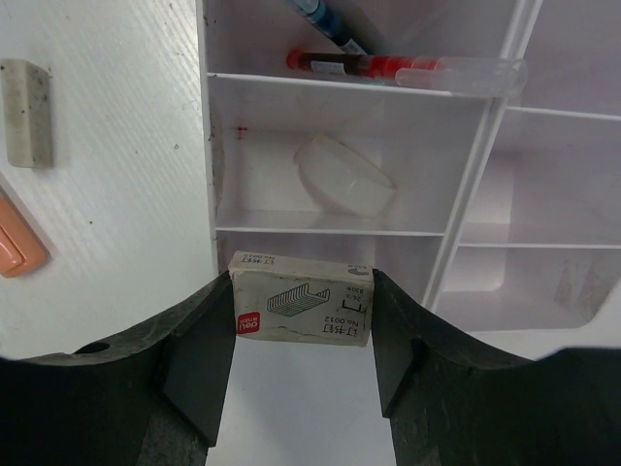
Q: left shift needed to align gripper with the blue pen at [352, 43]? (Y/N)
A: N
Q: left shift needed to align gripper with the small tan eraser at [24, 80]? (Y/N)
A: Y
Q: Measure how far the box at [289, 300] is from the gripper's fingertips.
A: ~1.4 cm
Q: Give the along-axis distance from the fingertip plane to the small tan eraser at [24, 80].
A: ~9.9 cm
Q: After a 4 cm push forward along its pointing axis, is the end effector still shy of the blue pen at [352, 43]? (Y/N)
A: Y
